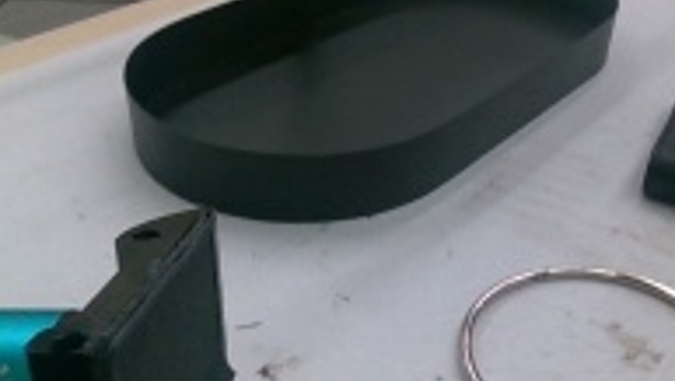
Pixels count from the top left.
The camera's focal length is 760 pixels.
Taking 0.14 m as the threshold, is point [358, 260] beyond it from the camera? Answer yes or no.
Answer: Yes
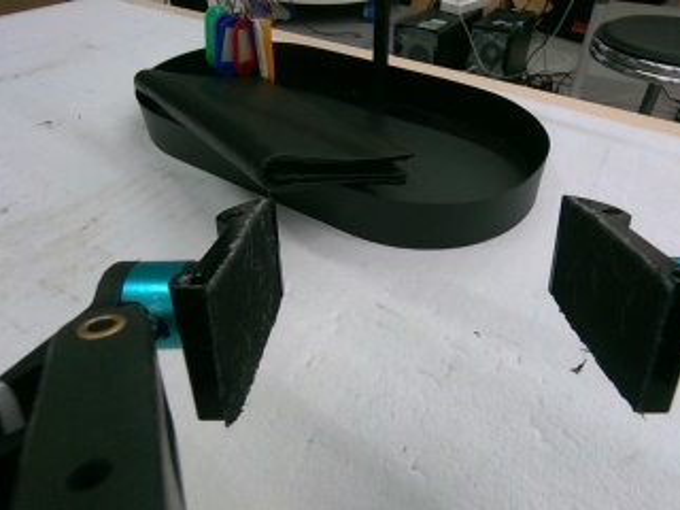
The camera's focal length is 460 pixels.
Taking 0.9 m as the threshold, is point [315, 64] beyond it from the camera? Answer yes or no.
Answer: No
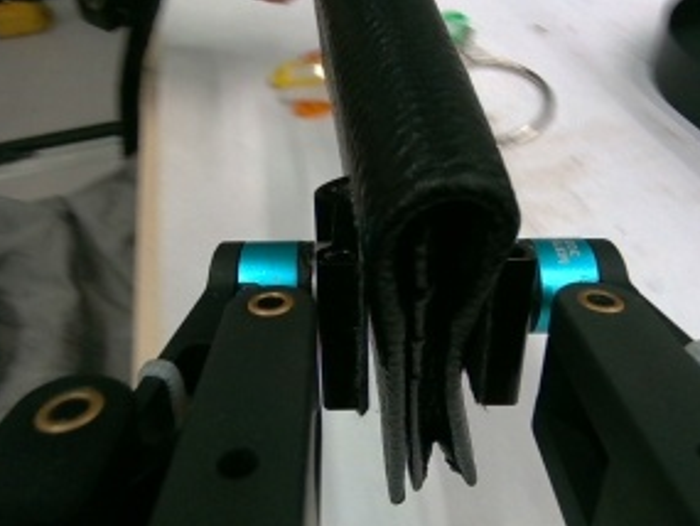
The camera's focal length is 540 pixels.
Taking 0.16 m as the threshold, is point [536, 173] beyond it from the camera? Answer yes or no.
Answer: Yes
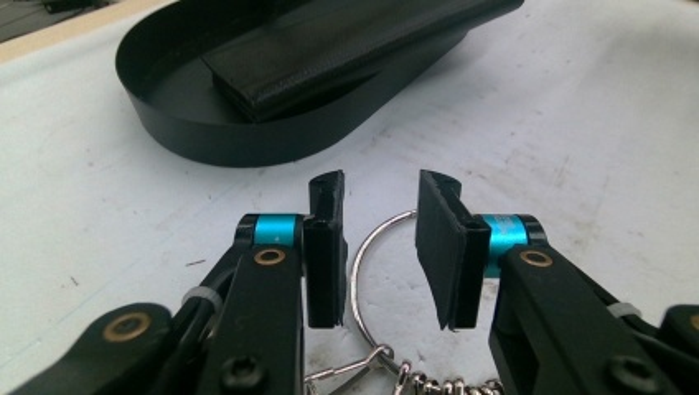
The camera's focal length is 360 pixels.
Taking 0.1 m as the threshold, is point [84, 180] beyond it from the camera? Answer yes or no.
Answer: Yes
